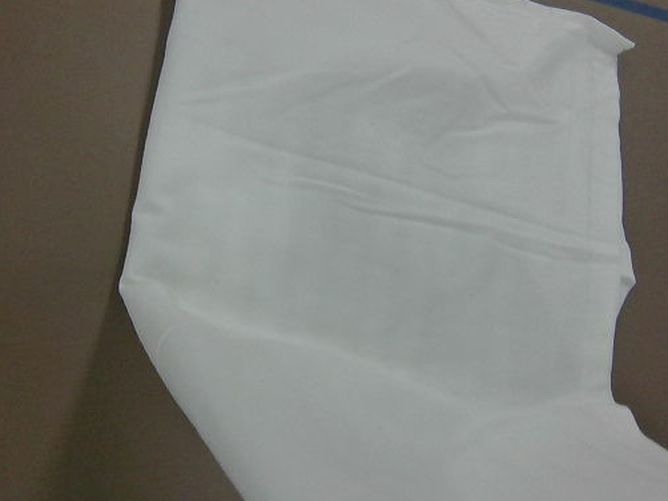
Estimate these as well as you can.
I'm trying to figure out if the spot at (490, 288) or the spot at (159, 417) is closer to the camera. Which?
Answer:
The spot at (159, 417) is closest.
How far from the camera would you say the spot at (272, 45) is? A rough figure will do.
Answer:
Estimated at 387 millimeters.
dist the spot at (461, 191) to the spot at (571, 225)? A rough figure will do.
Answer:
Straight line: 92 millimeters.
Tell me how far it is between the spot at (272, 45) and the spot at (563, 279). A rough figure will do.
Answer:
About 255 millimeters apart.
The spot at (571, 225) — depth? A rough figure will do.
Answer:
Approximately 452 millimeters.
distance the spot at (313, 77) and the spot at (159, 417)
A rough figure will do.
Answer:
They're about 227 millimeters apart.
